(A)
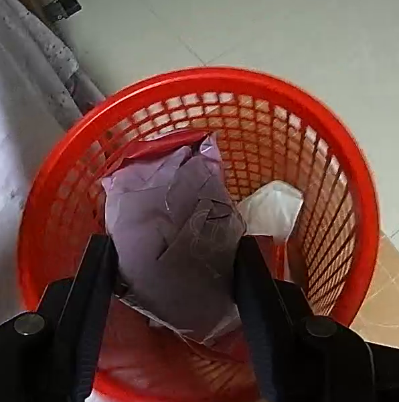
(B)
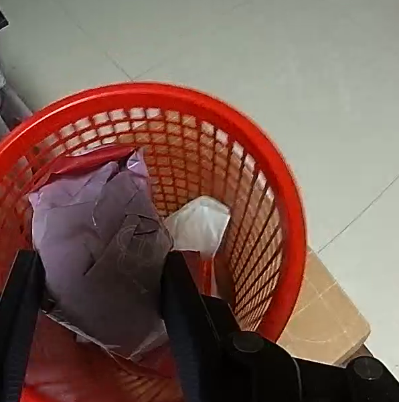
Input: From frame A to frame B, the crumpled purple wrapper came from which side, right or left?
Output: Right
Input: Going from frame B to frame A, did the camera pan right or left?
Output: Left
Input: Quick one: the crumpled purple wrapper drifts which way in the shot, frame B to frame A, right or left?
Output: Right
